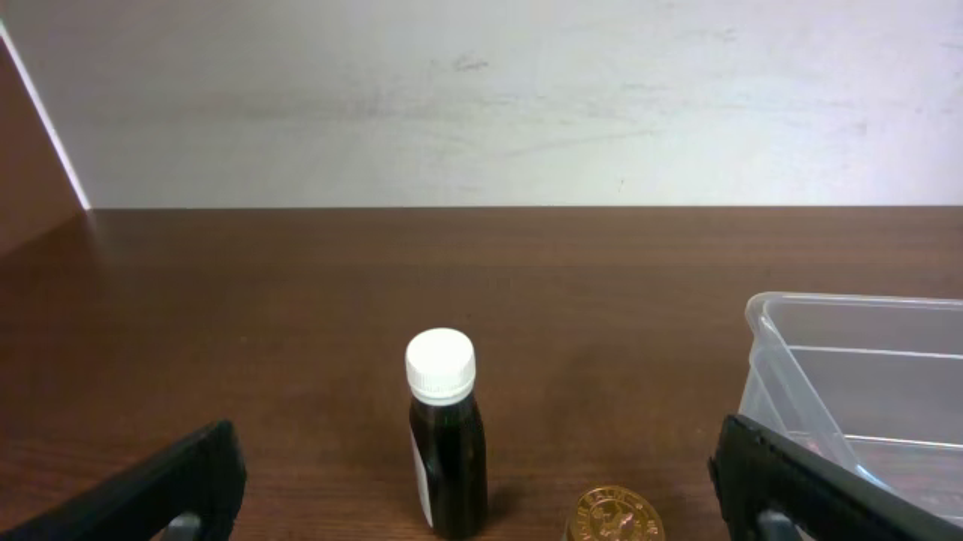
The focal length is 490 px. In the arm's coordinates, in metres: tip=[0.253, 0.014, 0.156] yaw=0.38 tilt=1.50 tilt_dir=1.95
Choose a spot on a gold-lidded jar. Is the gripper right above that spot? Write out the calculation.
Gold-lidded jar: pixel (613, 516)
Where the gripper would land: below the image
Error right in the image ≈ 0.055 m
Error up in the image ≈ 0.061 m
Image right, in the arm's axes = (cos(yaw), sin(yaw)) = (cos(0.38), sin(0.38)) = (0.929, 0.371)
Image up, in the arm's axes = (-sin(yaw), cos(yaw)) = (-0.371, 0.929)
Move = error right × image right + error up × image up = 0.055 × (0.929, 0.371) + 0.061 × (-0.371, 0.929) = (0.028, 0.077) m
New position = tip + move = (0.253, 0.014) + (0.028, 0.077) = (0.281, 0.091) m
Distance to move = √(0.028² + 0.077²) = 0.082 m
Lined up (within 0.02 m)? 0.082 ≥ 0.02, so no
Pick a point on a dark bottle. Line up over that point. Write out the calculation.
Dark bottle: pixel (440, 355)
Where the gripper would land: below the image
Error right in the image ≈ -0.018 m
Error up in the image ≈ 0.098 m
Image right, in the arm's axes = (cos(yaw), sin(yaw)) = (cos(0.38), sin(0.38)) = (0.929, 0.371)
Image up, in the arm's axes = (-sin(yaw), cos(yaw)) = (-0.371, 0.929)
Move = error right × image right + error up × image up = -0.018 × (0.929, 0.371) + 0.098 × (-0.371, 0.929) = (-0.053, 0.084) m
New position = tip + move = (0.253, 0.014) + (-0.053, 0.084) = (0.200, 0.098) m
Distance to move = √((-0.053)² + 0.084²) = 0.099 m
Already lined up (within 0.02 m)? 0.099 ≥ 0.02, so no
